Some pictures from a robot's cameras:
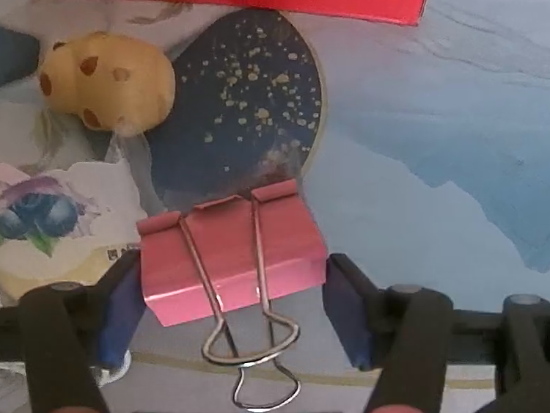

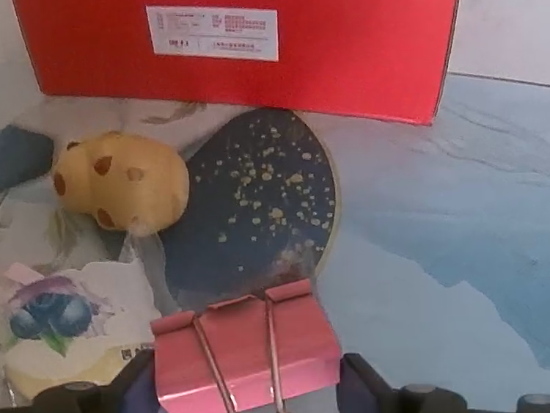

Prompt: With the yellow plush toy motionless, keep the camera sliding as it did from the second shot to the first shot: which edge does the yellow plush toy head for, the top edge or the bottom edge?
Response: the top edge

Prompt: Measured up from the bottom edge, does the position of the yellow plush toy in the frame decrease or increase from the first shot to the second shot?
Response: decrease

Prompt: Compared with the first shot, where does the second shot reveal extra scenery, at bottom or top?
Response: top

